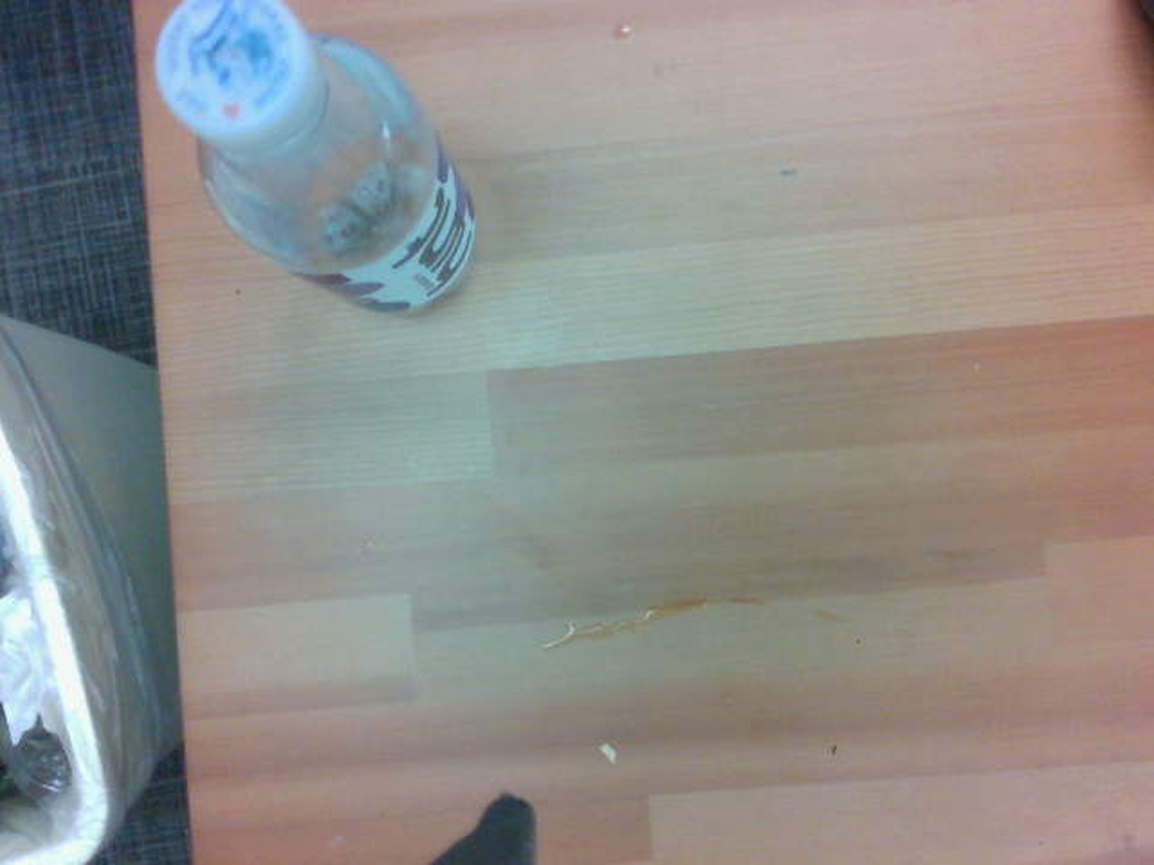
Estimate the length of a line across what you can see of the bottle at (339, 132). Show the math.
Physical size ~ 6.4 cm
Opposite edges: (216, 208), (410, 89)
Size in pixels = sqrt((410 - 216)**2 + (208 - 89)**2) = 228 px
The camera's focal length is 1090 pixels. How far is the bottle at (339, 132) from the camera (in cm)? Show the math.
Distance = focal length * physical size / size in pixels = 1090 * 6.4 / 228 = 30.6 cm
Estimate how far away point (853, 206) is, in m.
0.443
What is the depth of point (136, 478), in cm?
70.9
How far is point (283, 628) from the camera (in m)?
0.442
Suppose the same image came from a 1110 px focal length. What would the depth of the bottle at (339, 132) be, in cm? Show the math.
Distance = focal length * physical size / size in pixels = 1110 * 6.4 / 228 = 31.2 cm
